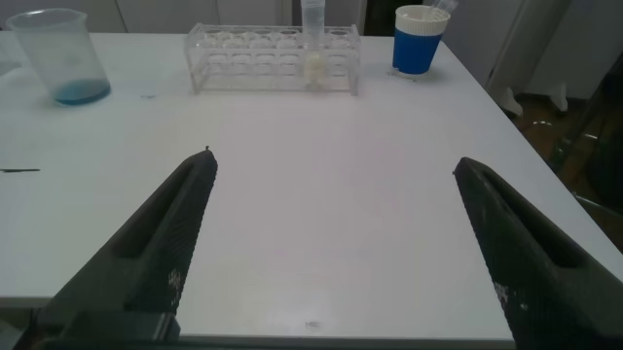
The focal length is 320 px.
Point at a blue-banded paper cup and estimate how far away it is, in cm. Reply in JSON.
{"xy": [421, 28], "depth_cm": 44.3}
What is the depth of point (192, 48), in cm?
42.8
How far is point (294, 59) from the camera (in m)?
0.453
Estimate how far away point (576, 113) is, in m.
1.688
